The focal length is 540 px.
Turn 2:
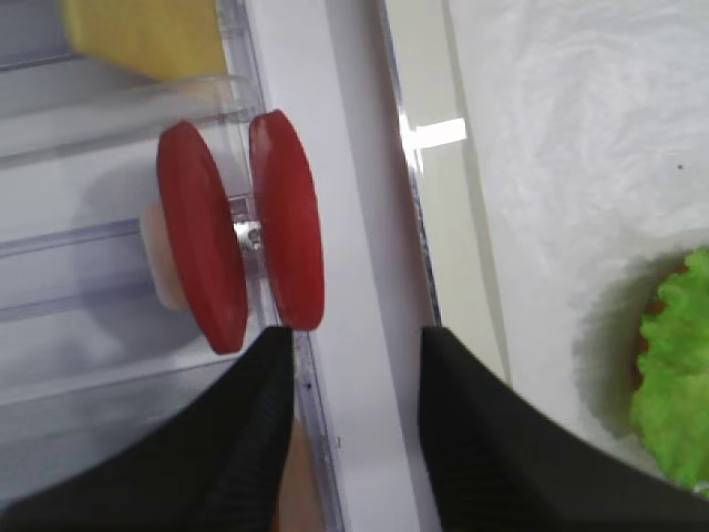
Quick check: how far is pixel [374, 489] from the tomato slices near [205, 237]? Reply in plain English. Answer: I get 15.1 cm.
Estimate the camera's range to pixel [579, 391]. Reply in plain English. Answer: Roughly 25.5 cm.
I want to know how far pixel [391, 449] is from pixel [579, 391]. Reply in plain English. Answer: I'd say 9.2 cm.
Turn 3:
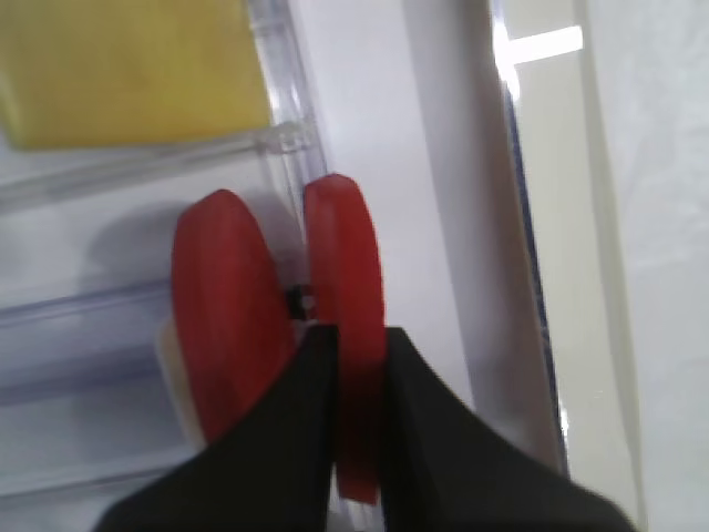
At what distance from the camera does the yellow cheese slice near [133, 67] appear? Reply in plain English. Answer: Depth: 11.2 cm.
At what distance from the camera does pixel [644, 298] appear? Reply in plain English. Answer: Around 18.6 cm.
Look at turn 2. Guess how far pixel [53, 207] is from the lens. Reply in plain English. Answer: 24.3 cm.
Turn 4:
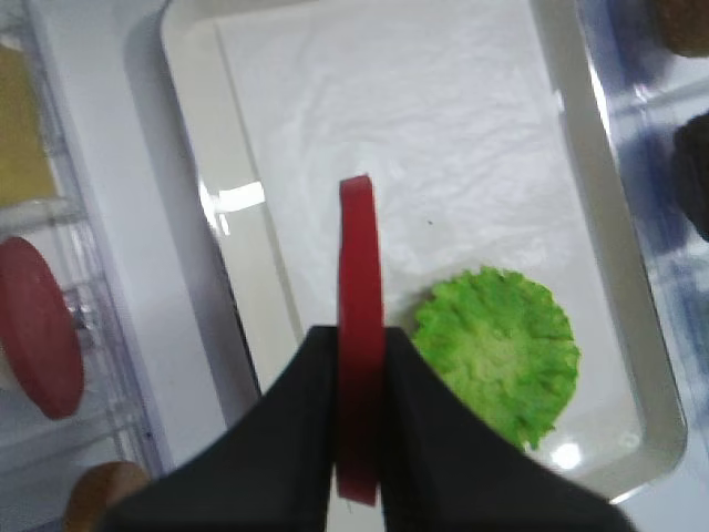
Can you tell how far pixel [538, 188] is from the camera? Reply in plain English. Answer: 35.5 cm from the camera.
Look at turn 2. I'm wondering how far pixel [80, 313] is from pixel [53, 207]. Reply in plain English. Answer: They're about 4.8 cm apart.
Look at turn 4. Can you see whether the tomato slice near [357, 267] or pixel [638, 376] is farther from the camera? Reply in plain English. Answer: Probably pixel [638, 376].
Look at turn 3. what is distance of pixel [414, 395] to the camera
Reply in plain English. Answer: Its depth is about 8.7 cm.
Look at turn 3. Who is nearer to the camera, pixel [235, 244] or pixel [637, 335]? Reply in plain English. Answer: Pixel [235, 244].
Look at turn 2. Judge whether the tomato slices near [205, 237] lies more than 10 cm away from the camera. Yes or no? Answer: Yes
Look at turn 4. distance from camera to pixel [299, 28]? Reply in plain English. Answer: Looks like 31.9 cm.
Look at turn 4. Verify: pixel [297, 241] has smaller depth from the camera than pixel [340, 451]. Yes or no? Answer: No
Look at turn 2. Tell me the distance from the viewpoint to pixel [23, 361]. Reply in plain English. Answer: 24.5 cm, roughly.
